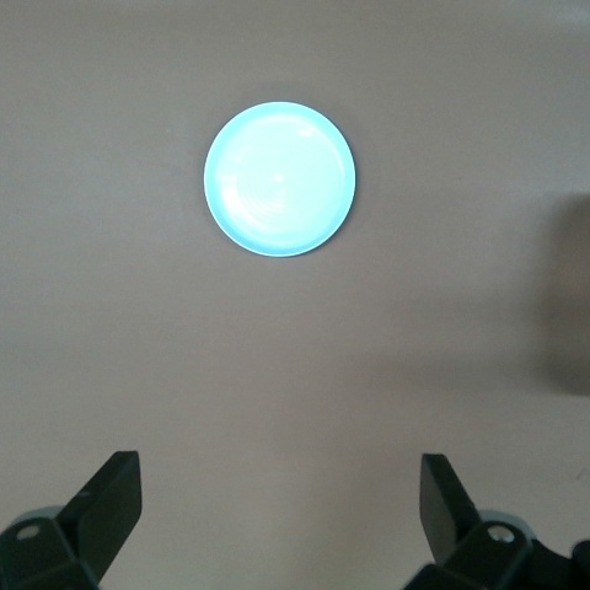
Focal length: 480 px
Query: Quick check: width of the blue plate? A rough figure will do. Answer in a sentence.
Result: The real-world width of the blue plate is close to 184 mm.
